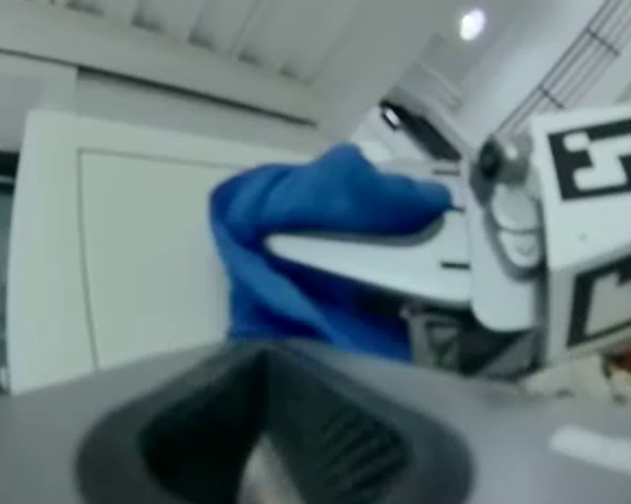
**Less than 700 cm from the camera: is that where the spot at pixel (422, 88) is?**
Yes.

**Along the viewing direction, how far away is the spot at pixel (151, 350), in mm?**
Around 126 mm.

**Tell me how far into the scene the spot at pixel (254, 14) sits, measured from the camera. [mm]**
Around 1084 mm.

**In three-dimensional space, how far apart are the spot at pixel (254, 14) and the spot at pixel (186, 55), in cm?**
Around 34.4 cm.

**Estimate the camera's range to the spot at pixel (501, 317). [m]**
Around 0.132 m.

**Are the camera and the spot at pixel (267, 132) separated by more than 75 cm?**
Yes.

